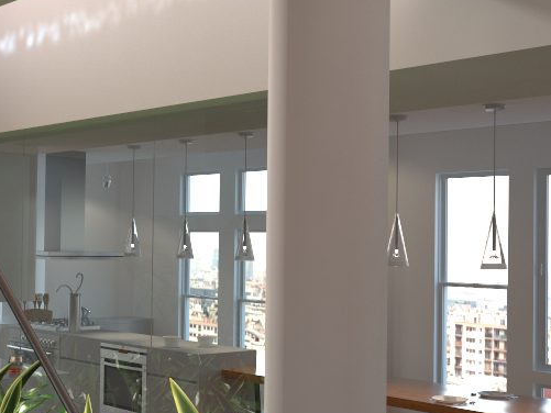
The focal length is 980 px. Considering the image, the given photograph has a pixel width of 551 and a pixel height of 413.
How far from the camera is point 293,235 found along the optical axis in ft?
8.39

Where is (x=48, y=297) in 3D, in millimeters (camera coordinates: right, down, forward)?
(-1221, 490, 5167)

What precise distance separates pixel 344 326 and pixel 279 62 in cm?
72

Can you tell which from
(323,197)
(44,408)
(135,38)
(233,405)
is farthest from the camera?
(44,408)

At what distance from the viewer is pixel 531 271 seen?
835 centimetres

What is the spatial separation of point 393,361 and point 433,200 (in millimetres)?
1571

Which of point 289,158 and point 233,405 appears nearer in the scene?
point 289,158

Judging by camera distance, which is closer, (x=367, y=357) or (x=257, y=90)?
(x=367, y=357)

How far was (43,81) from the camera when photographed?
500 cm

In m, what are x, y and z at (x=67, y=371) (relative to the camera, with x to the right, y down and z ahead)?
(-1.08, 0.87, 5.01)

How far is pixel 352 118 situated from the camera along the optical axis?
100 inches

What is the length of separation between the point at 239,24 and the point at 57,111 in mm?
1371

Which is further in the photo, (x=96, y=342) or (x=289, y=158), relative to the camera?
(x=96, y=342)

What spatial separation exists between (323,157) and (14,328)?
11.1 ft

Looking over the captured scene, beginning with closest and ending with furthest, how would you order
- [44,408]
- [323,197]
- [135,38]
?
[323,197] < [135,38] < [44,408]

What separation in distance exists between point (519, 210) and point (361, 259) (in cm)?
617

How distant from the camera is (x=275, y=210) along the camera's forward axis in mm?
2609

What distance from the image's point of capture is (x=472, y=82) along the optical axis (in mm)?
3666

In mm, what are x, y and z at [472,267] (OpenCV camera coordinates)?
(1732, 543, 8878)

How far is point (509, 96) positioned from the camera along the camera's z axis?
13.1ft

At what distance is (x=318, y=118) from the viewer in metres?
2.54

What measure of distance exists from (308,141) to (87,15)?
2.52 meters

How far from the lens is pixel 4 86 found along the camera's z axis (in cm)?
529
